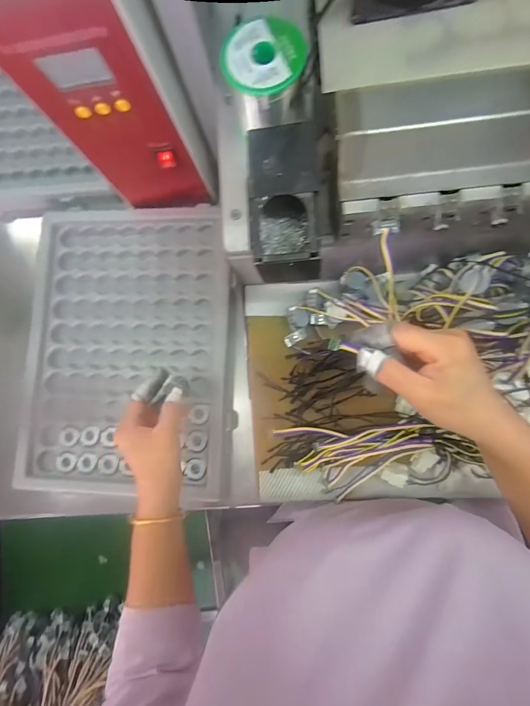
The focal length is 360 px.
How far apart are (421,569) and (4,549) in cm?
93.8

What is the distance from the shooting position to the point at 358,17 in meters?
0.26

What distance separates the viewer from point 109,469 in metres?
0.48

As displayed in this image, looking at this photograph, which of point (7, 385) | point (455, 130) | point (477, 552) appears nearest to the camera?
point (477, 552)

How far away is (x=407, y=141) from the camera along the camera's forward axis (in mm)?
348

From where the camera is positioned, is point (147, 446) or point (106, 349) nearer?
point (147, 446)

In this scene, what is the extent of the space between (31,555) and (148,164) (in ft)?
2.96

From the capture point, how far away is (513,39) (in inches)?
9.77

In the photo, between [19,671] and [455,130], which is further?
[19,671]

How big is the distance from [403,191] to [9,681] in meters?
1.02

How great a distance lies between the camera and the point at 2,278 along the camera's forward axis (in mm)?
632

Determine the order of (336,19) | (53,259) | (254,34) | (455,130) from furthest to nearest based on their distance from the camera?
(53,259), (455,130), (254,34), (336,19)

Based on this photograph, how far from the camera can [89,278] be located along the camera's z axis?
0.52 m

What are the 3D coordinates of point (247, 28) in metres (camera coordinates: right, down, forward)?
(-0.014, -0.267, 0.292)

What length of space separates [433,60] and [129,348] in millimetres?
447

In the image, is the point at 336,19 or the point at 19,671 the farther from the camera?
the point at 19,671

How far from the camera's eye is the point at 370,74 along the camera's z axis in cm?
26.0

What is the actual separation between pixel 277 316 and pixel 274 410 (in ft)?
0.38

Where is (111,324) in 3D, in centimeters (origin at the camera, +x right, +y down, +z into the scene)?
(-21.9, -4.1, 50.7)

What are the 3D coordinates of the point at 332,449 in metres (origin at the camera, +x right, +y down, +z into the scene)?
(0.077, 0.110, 0.405)

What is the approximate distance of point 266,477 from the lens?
0.42 meters

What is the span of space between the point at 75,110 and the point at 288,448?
1.369 ft

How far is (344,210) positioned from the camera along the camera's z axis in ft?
0.91
